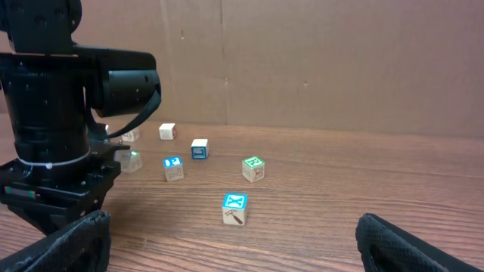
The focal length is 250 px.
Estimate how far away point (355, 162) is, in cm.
47.0
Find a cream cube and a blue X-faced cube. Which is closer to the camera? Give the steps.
Cream cube: at (234, 206), depth ≈ 32.4 cm
Blue X-faced cube: at (200, 143), depth ≈ 49.3 cm
Comparison: 32.4 < 49.3
Closer: cream cube
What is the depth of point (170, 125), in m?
0.57
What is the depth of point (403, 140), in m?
0.55
